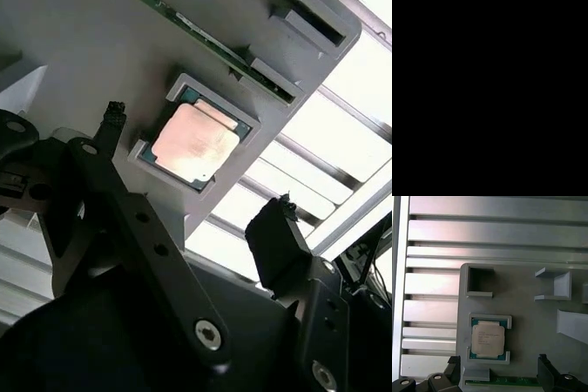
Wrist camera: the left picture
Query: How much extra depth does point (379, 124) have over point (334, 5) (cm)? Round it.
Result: 6cm more distance.
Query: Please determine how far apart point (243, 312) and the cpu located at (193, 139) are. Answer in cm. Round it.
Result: Around 14cm, point to point.
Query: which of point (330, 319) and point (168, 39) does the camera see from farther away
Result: It would be point (168, 39).
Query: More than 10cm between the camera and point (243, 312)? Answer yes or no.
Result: No.
